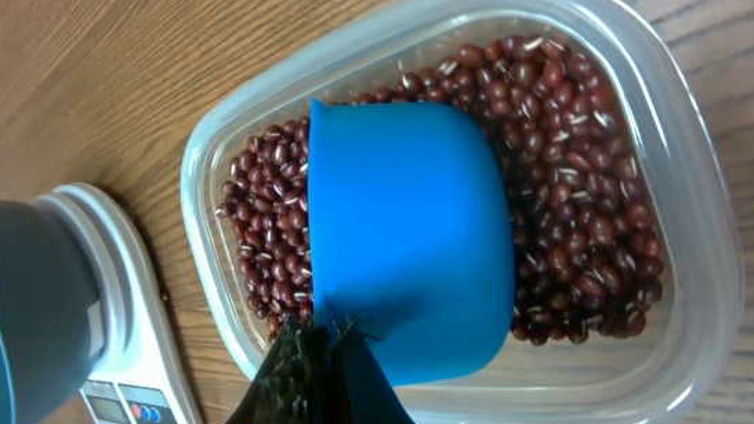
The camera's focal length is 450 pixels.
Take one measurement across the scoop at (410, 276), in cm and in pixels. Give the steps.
Actual size ≈ 7.5 cm
Endpoints: (410, 104), (410, 383)
Size in pixels = 383 − 104 = 279 px
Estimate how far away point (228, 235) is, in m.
0.17
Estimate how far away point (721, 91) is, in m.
0.13
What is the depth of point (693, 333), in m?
0.09
